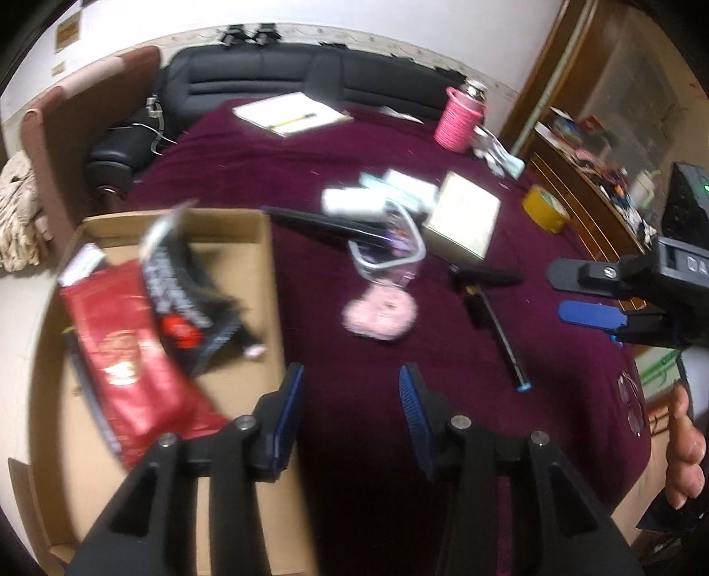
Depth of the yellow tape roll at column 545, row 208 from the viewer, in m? 0.442 m.
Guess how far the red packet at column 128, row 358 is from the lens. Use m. 0.131 m.
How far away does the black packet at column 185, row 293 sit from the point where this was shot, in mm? 149 mm.
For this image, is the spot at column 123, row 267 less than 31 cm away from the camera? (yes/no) Yes.
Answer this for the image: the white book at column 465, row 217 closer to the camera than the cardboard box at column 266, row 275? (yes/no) No.
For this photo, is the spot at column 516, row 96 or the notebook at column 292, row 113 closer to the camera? The notebook at column 292, row 113.
